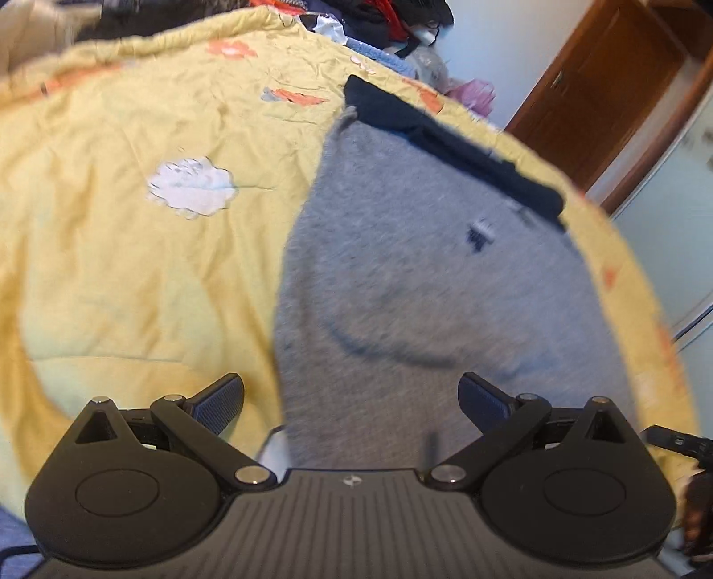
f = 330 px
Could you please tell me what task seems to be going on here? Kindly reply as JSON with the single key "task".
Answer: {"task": "handling or folding laundry"}
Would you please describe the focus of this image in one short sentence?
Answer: The gripper and nearby fabric are fairly sharp, while the background is blurry.
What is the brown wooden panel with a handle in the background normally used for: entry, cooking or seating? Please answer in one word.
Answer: Entry
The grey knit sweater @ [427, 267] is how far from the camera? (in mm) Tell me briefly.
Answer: Close to 252 mm.
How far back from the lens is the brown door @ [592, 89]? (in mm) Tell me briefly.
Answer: 1625 mm, roughly.
